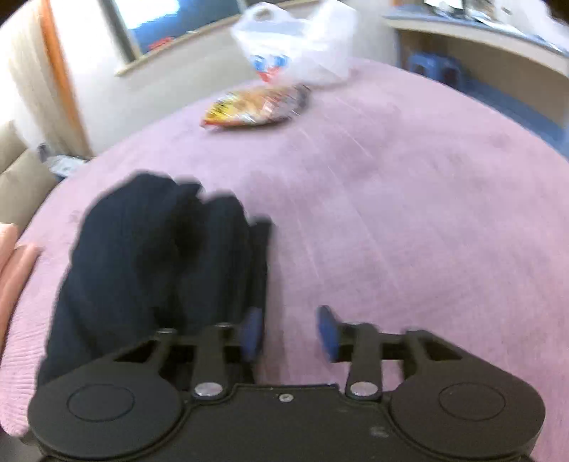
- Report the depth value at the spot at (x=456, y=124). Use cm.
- 38 cm
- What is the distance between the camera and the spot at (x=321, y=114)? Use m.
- 0.52 m
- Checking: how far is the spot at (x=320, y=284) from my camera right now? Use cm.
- 25 cm
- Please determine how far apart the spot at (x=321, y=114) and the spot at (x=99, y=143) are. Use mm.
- 1946 mm
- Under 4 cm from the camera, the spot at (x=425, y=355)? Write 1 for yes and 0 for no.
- 0
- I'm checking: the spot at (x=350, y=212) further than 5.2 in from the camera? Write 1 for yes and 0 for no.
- 1
